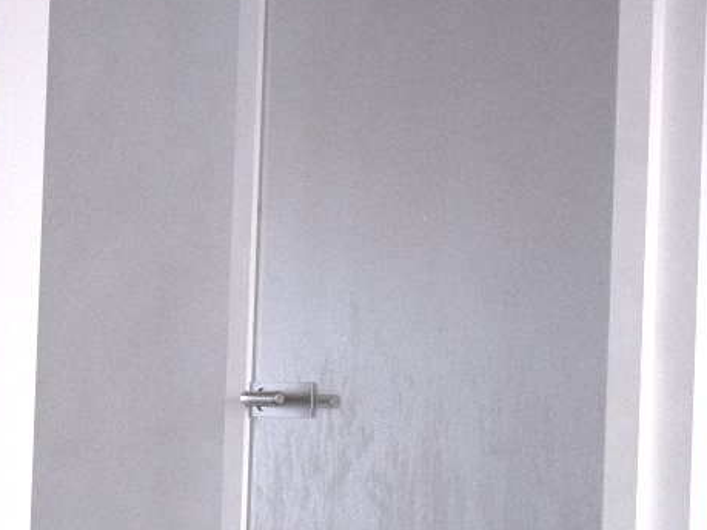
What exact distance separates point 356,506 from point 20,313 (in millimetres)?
1118

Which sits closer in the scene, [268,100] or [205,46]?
[268,100]

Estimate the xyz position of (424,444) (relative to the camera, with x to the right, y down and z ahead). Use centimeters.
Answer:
(11, 28, 213)

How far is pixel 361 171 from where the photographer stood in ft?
7.58

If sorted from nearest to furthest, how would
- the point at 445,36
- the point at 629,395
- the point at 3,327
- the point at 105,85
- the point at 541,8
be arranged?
the point at 3,327 < the point at 629,395 < the point at 541,8 < the point at 445,36 < the point at 105,85

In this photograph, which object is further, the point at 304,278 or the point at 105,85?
the point at 105,85

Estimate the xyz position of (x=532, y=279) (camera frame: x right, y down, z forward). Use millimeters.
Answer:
(263, 21, 2004)

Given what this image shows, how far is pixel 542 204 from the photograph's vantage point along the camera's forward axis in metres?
2.00

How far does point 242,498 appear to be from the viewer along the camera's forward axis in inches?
96.2

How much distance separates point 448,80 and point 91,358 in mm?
1458

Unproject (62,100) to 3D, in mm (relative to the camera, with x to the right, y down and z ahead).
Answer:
(-713, -398, 3542)

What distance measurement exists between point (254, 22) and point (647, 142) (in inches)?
36.8

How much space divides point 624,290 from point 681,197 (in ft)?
0.48

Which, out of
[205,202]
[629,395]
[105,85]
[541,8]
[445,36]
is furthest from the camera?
[105,85]

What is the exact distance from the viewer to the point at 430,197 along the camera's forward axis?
218 cm

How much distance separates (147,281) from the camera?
3136 mm

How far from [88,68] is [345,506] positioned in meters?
1.60

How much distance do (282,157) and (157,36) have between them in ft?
2.79

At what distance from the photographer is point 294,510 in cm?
235

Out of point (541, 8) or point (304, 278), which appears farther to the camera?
point (304, 278)

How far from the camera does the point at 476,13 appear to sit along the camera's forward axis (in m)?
2.15

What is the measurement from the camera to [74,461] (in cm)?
333

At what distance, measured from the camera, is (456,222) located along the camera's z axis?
6.99ft
